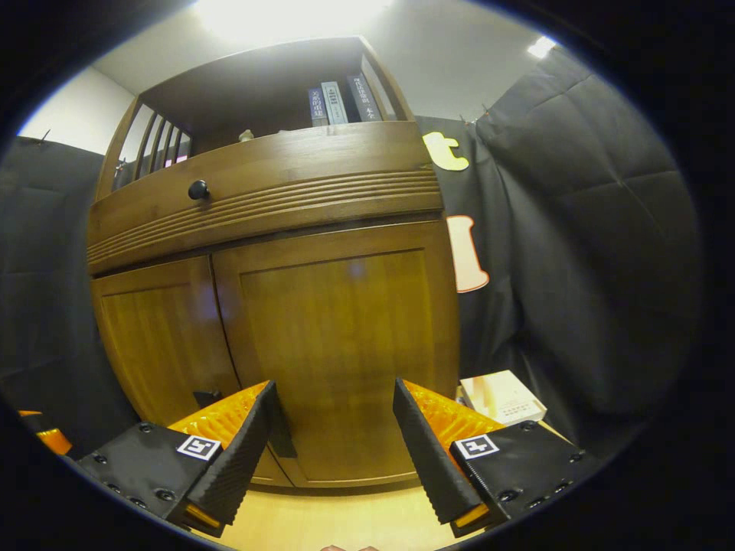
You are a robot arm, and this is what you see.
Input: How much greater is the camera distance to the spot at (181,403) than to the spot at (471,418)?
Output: Around 14.2 centimetres.
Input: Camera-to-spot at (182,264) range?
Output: Around 22.9 centimetres.
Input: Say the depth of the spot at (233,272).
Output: Around 23.9 centimetres.
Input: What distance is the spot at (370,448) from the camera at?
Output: Around 27.1 centimetres.
